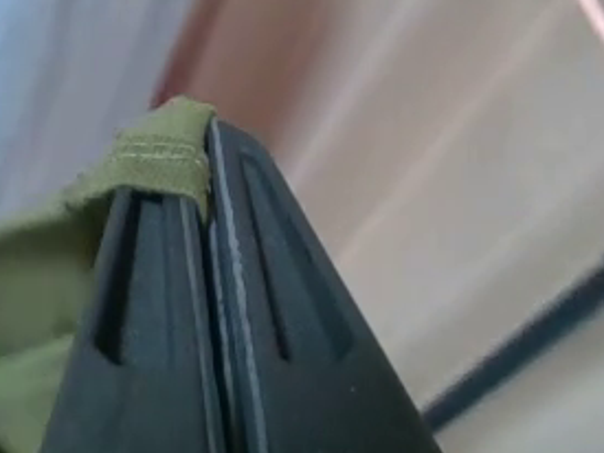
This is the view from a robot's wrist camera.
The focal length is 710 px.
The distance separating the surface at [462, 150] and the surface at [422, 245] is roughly 5 inches.
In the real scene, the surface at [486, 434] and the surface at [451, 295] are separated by 7 inches, point to point.
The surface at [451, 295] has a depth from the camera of 31 inches.
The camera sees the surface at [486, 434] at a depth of 35 inches.
